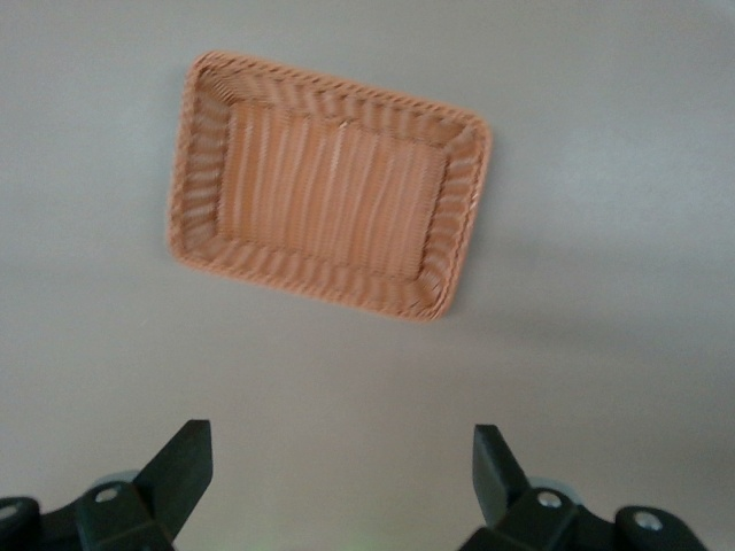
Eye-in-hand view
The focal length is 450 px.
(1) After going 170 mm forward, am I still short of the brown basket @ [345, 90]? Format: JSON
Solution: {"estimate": true}
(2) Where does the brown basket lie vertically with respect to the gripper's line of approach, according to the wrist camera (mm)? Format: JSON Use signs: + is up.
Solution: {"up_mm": 241}
